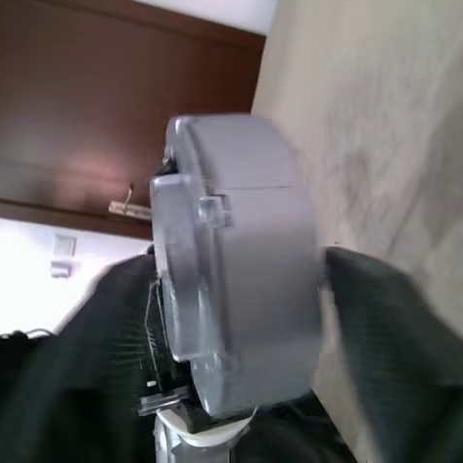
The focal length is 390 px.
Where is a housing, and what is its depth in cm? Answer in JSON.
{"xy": [240, 267], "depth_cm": 9.1}
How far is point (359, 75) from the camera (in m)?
0.33
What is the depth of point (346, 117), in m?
0.34
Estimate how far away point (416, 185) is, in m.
0.24
